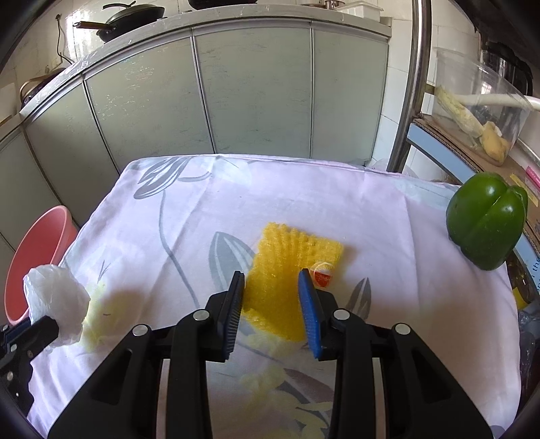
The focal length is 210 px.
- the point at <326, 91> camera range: 662 mm.
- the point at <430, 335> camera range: 100 mm.
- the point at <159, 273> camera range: 149 mm.
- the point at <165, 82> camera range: 479 mm.
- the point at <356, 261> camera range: 148 mm.
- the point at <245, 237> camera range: 169 mm.
